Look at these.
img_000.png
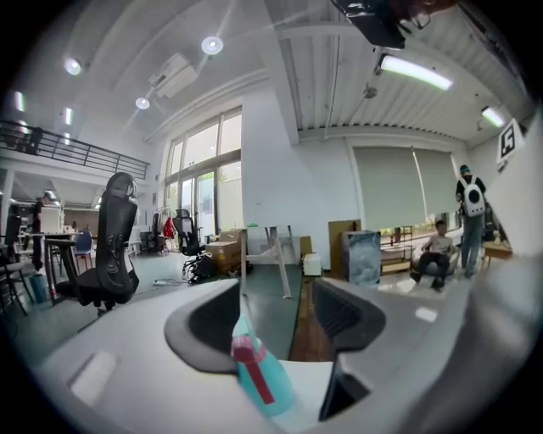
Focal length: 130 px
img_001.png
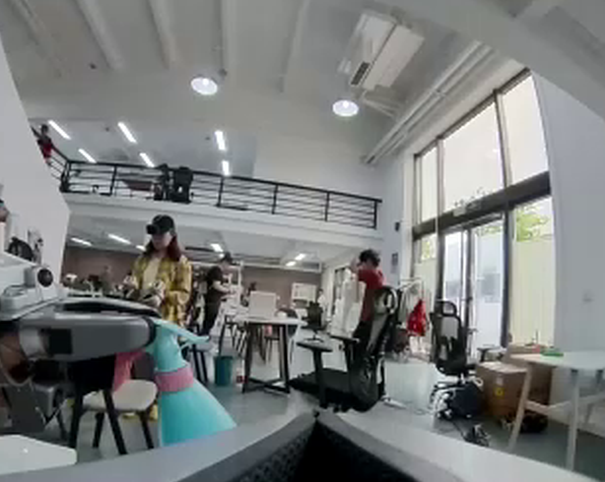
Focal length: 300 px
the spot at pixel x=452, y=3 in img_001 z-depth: 1.09 meters.
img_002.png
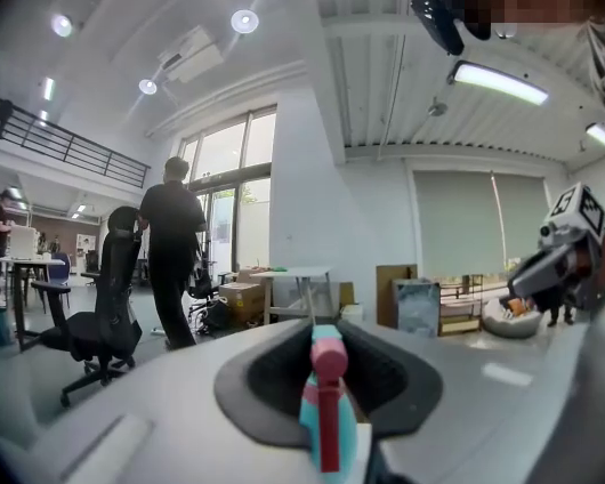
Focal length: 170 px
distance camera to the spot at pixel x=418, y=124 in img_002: 1.79 meters.
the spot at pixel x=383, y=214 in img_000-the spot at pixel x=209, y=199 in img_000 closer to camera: The spot at pixel x=383, y=214 in img_000.
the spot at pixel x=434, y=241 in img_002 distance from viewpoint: 2.25 meters.
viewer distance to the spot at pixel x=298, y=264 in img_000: 2.15 meters.
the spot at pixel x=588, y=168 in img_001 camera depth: 2.24 meters.
